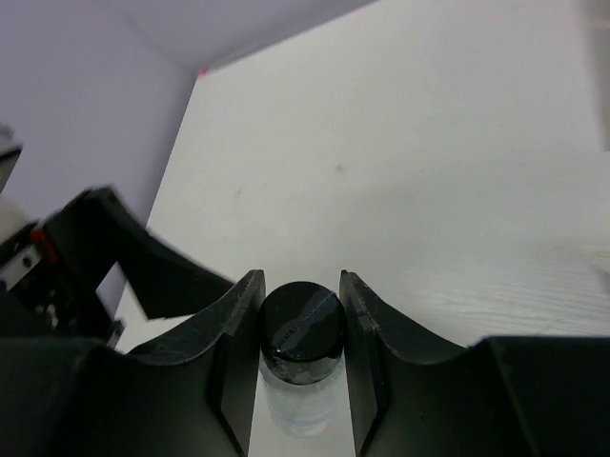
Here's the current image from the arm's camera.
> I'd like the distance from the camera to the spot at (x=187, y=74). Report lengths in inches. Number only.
33.4
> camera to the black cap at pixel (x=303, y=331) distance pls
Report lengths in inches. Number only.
4.7
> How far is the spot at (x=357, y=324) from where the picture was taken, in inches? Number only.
3.9
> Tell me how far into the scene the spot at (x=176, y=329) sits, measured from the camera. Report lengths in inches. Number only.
3.4
